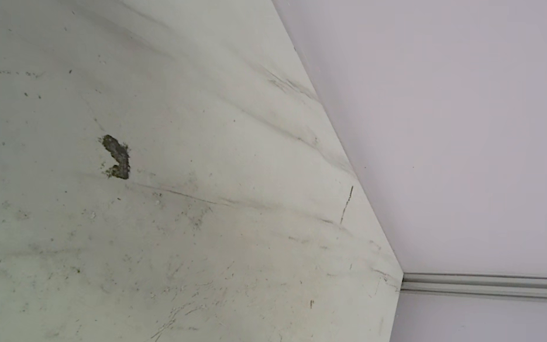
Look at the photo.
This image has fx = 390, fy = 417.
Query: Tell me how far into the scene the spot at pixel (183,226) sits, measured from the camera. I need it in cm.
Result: 35.0 centimetres
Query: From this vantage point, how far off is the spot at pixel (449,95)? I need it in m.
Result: 0.502 metres
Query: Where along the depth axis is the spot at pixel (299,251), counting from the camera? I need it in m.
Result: 0.485 metres
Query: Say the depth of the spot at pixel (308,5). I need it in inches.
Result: 19.7 inches
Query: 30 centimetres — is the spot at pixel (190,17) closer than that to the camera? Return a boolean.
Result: false
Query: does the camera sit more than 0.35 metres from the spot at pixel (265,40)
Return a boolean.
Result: true
